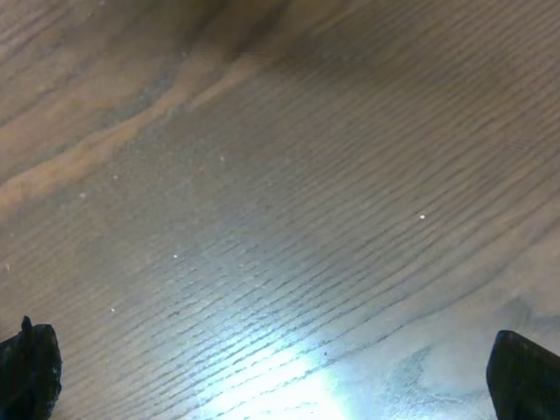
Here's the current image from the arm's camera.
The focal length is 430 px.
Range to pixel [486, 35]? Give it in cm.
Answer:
Approximately 22.8 centimeters.
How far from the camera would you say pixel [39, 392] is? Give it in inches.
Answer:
Around 3.5 inches.
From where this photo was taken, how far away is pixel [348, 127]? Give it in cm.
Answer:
The camera is 23.4 centimeters from pixel [348, 127].
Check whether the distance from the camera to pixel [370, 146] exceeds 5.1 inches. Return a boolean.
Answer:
true
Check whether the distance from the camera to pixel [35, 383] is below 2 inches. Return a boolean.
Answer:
false
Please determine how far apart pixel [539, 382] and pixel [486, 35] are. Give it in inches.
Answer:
Just about 8.0 inches.
